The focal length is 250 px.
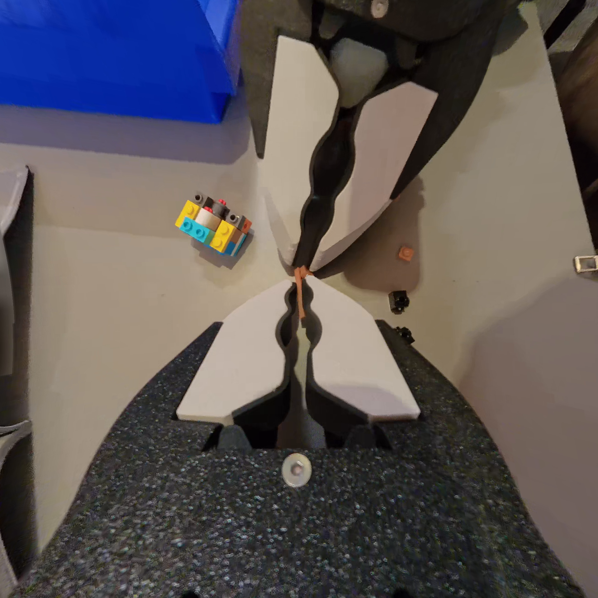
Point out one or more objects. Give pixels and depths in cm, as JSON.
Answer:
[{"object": "blue bin", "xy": [113, 54], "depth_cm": 14.0}, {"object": "small brown plate", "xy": [301, 301], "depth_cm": 13.1}]

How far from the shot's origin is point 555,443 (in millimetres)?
135

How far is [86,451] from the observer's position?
0.13 meters

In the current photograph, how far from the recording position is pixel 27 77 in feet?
0.52

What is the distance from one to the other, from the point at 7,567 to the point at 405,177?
24.3 cm

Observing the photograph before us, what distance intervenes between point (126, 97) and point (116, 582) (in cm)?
23.5

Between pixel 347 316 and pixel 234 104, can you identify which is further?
pixel 234 104

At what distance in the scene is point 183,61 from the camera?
13.9 centimetres

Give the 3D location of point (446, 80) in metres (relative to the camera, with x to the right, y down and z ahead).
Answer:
(0.056, -0.083, 0.096)

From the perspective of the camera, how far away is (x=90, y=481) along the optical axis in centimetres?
5.2

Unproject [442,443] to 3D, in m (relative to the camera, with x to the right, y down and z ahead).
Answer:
(0.033, 0.033, 0.058)

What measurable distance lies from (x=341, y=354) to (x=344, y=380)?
0.01m

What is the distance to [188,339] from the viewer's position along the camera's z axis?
0.15 m

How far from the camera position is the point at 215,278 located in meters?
0.15

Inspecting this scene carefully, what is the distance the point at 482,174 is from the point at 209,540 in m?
0.23

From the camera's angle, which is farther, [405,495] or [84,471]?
[84,471]

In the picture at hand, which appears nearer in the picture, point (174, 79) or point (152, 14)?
point (152, 14)

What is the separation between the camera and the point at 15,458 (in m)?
0.13
